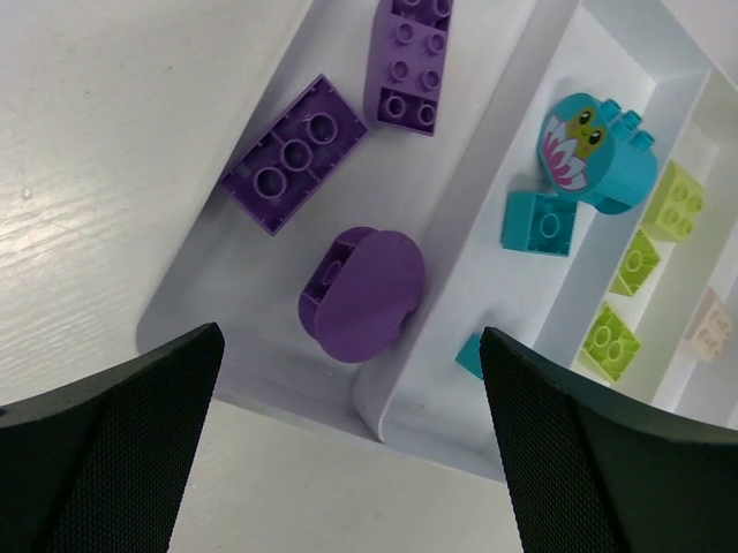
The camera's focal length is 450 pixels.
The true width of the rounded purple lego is 0.046 meters.
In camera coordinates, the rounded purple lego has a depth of 0.192 meters.
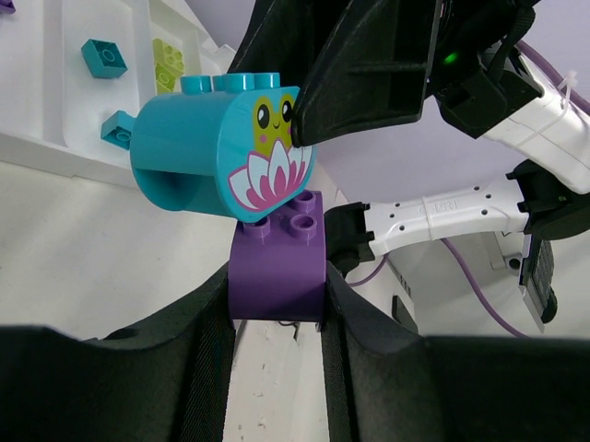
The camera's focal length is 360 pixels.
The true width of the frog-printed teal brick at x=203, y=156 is 0.051 meters.
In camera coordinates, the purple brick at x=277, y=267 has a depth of 0.121 meters.
